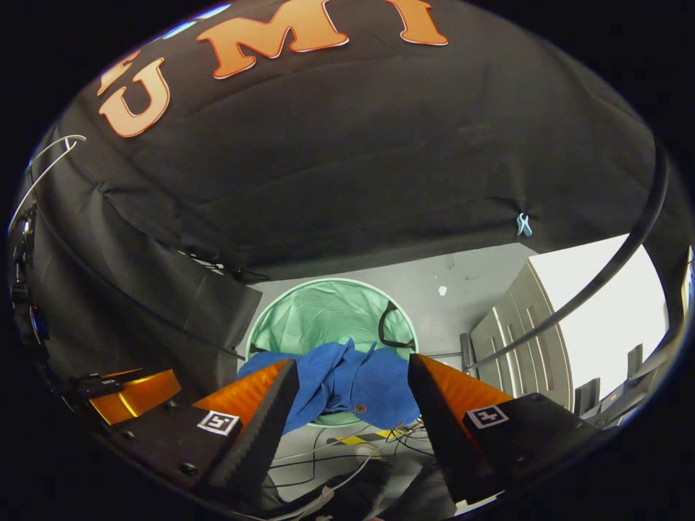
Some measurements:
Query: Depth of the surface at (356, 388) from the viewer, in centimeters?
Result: 34.4
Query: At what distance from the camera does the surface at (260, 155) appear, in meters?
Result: 0.587
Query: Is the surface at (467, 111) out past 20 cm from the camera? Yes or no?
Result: yes
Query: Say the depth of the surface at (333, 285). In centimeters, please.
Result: 62.9
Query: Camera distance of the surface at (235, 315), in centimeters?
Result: 106.9
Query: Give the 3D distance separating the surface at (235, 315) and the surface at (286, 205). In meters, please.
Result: 0.713
